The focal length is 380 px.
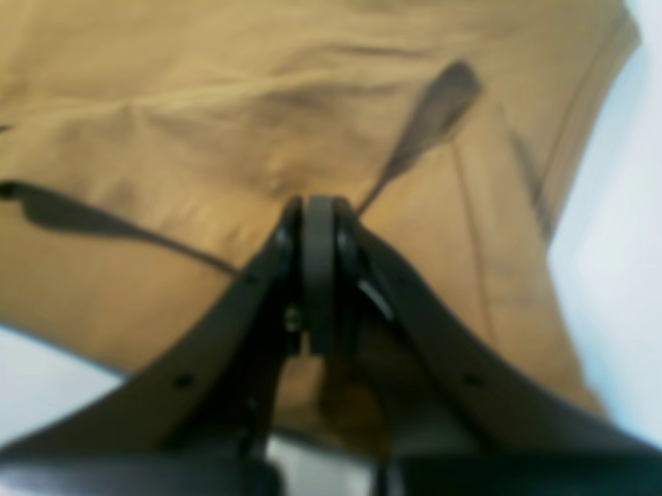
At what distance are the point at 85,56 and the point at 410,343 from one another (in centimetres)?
18.7

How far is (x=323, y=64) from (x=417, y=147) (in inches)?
2.02

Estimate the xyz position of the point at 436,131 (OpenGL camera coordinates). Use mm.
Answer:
(40, 44, -143)

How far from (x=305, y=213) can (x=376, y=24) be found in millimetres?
108

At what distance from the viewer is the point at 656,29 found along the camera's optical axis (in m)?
0.16

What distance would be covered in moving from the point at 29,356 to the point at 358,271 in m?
0.14

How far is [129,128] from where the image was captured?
14.7 centimetres

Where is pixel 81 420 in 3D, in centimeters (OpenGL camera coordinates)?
(-3.3, -2.3, -4.9)

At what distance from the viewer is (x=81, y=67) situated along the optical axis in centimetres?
16.3

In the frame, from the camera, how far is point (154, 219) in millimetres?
140

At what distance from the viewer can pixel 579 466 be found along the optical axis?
0.125 ft

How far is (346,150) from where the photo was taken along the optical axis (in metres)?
0.14

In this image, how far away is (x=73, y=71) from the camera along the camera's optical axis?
0.16m

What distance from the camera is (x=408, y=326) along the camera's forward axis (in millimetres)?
70

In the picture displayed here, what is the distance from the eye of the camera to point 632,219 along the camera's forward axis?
0.15m

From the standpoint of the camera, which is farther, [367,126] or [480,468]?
[367,126]

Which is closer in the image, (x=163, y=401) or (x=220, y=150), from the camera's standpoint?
(x=163, y=401)

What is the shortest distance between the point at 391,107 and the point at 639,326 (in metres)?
0.12

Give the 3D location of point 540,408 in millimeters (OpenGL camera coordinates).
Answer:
(29, -23, -53)
